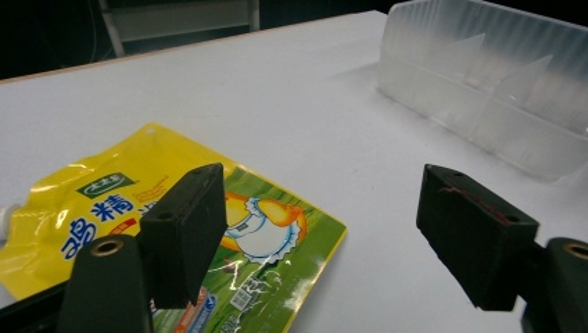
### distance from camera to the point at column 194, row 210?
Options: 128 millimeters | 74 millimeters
74 millimeters

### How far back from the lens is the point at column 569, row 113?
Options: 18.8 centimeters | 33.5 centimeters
33.5 centimeters

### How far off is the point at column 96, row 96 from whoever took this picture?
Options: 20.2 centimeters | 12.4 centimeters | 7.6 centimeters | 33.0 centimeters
33.0 centimeters

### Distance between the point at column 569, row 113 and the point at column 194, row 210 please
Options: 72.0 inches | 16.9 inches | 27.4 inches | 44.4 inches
16.9 inches

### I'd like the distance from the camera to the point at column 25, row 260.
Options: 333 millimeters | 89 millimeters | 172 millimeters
172 millimeters

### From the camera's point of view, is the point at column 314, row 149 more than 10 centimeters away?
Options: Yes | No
Yes

